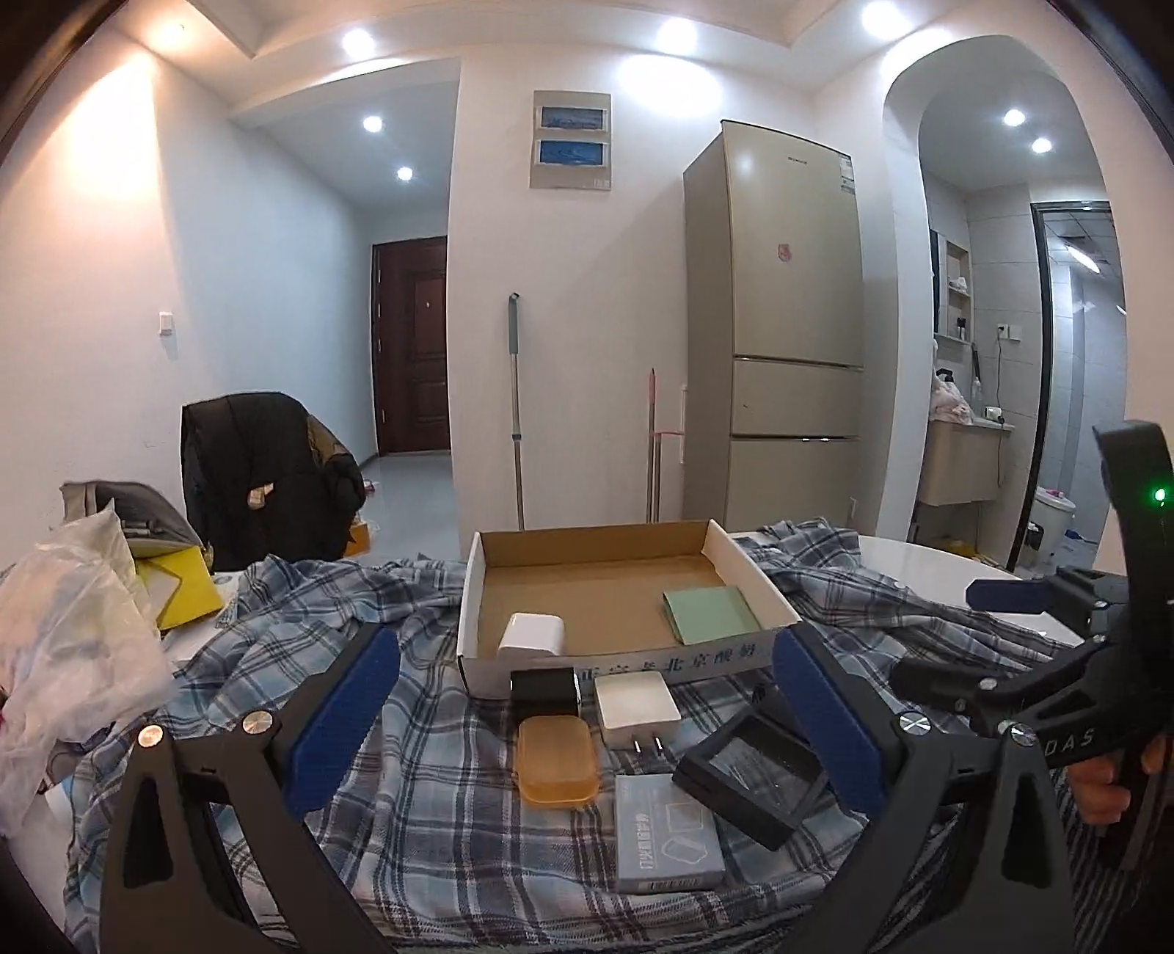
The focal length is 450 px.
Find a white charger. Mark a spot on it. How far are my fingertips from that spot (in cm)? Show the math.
Where the fingertips would meet: pixel (585, 613), depth ≈ 13.1 cm
White charger: pixel (530, 635), depth ≈ 30.2 cm
Forward = object depth - fingertip depth = 30.2 - 13.1 = 17.1 cm
Right of the fingertips ≈ -3.8 cm
Down from the fingertips ≈ 6.3 cm
Distance = √(forward² + right² + down²) = √(17.1² + (-3.8)² + 6.3²) = 18.6 cm
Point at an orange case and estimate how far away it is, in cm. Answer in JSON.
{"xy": [556, 751], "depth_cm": 21.0}
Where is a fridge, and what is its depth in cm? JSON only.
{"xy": [793, 346], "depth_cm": 126.2}
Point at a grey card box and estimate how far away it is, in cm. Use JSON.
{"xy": [665, 831], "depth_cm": 16.0}
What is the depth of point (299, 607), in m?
0.32
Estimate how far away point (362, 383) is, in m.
3.76
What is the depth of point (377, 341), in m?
3.90
